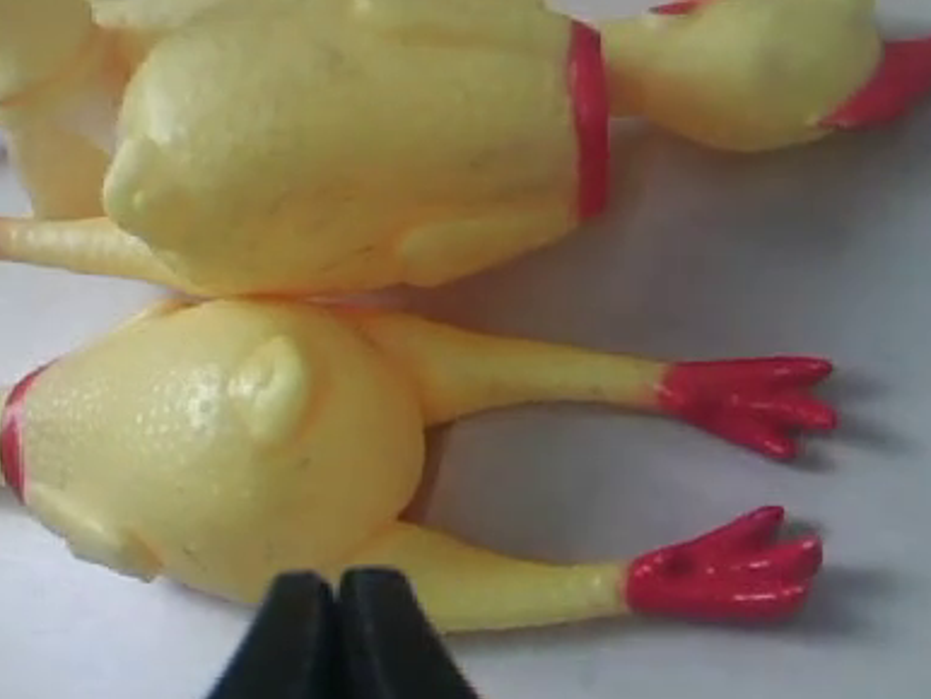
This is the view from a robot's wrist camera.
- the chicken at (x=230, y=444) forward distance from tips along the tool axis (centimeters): 16
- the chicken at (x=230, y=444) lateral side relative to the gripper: left
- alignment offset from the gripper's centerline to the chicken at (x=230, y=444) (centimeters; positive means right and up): (-2, -5)
